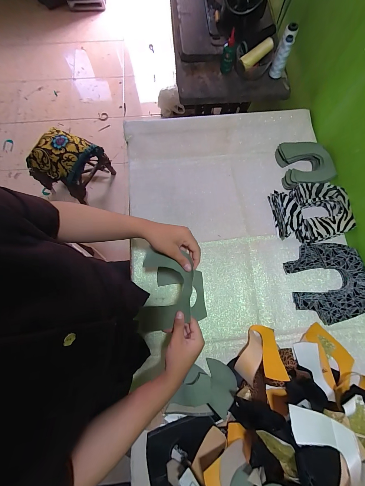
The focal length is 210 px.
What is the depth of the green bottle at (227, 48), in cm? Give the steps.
Endpoints: (233, 27), (224, 74)
Physical size ~ 16.0 cm
Apparent size = sqrt((233 - 224)**2 + (74 - 27)**2) = 48 px
Distance from the camera = focal length * physical size / apparent size = 210 * 16.0 / 48 = 70.0 cm
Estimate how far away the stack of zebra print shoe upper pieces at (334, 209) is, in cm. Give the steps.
Endpoints: (289, 195), (348, 195)
Physical size ~ 16.0 cm
Apparent size = 348 - 289 = 59 px
Distance from the camera = focal length * physical size / apparent size = 210 * 16.0 / 59 = 56.9 cm
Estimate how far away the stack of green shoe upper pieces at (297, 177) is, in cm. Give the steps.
Endpoints: (277, 164), (334, 164)
Physical size ~ 16.9 cm
Apparent size = 334 - 277 = 57 px
Distance from the camera = focal length * physical size / apparent size = 210 * 16.9 / 57 = 62.3 cm
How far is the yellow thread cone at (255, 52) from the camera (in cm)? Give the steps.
Endpoints: (242, 65), (273, 42)
Physical size ~ 12.8 cm
Apparent size = sqrt((273 - 242)**2 + (65 - 42)**2) = 39 px
Distance from the camera = focal length * physical size / apparent size = 210 * 12.8 / 39 = 68.9 cm
